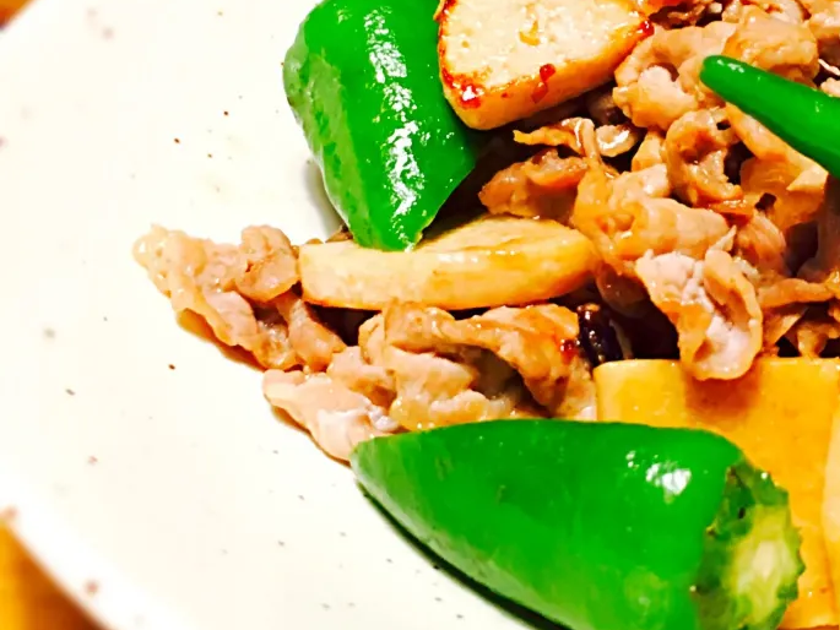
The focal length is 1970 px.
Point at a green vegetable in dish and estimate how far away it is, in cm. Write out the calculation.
Position in the image: (602, 531)
Endpoints: (352, 457), (794, 586)
Size in pixels = sqrt((794 - 352)**2 + (586 - 457)**2) = 460 px
Physical size ~ 5.5 cm
Depth = focal length * physical size / size in pixels = 1970 * 5.5 / 460 = 23.6 cm
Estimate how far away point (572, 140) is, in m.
0.273
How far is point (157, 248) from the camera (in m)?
0.269
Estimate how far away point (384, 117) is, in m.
0.274
